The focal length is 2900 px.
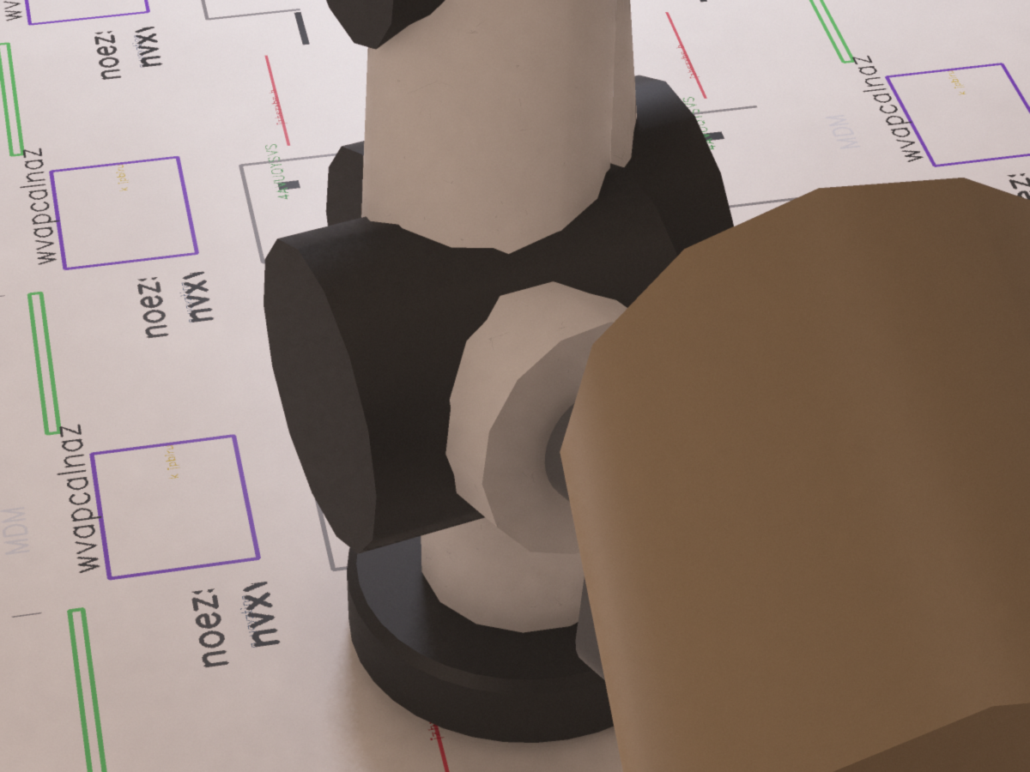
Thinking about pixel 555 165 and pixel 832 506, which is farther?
pixel 555 165

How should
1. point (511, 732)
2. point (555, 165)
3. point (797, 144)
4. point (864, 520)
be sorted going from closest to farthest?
point (864, 520) < point (555, 165) < point (511, 732) < point (797, 144)

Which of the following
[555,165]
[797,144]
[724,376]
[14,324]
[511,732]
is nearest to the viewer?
[724,376]

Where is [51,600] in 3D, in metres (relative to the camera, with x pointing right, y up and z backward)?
(-0.191, -0.088, -1.194)

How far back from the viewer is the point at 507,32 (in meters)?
0.952

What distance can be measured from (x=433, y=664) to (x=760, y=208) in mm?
374

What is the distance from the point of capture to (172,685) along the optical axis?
1.158m

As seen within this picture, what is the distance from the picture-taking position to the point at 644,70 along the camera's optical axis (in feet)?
4.904

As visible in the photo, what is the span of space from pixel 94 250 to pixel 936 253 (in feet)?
3.105

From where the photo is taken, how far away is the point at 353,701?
1.152 meters

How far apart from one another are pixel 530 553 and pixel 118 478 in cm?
23.1

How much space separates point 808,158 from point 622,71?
43.9 centimetres

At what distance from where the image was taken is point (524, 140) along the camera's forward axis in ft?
3.133

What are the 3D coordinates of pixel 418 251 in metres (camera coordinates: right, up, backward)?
(-0.032, 0.044, -0.953)

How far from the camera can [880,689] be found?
15.84 inches

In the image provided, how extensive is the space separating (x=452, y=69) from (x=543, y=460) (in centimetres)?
13.2

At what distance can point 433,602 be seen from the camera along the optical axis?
1.145 meters

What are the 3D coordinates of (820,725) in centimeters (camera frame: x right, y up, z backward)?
(4.2, -4.7, -40.3)

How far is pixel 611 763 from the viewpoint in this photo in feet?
3.698

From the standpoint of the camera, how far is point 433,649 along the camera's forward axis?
1.125 m

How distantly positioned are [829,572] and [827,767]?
3.5cm

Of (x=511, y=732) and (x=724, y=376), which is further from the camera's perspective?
(x=511, y=732)

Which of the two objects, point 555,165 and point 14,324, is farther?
point 14,324
